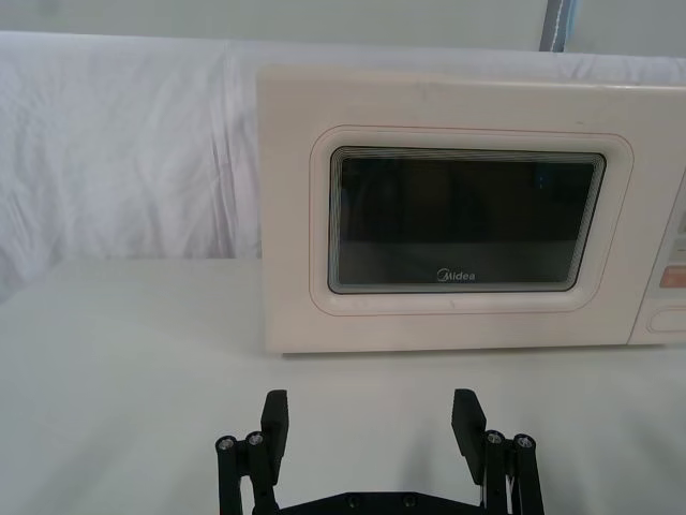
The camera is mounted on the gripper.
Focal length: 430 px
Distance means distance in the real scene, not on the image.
direct distance the point at (x=348, y=264)–the point at (x=65, y=487):
25 centimetres
which nearer the point at (x=65, y=487) vs the point at (x=45, y=218):
the point at (x=65, y=487)
depth to the point at (x=427, y=344):
39 centimetres
farther from lens, the point at (x=348, y=264) or the point at (x=323, y=469):
the point at (x=348, y=264)
lens-to-point at (x=668, y=25) distance:
88 centimetres
the point at (x=172, y=24) depth estimate:
79 centimetres
distance between the point at (x=427, y=344) and the point at (x=172, y=24):
77 centimetres
3D distance between the point at (x=323, y=469) and the point at (x=668, y=25):
110 centimetres
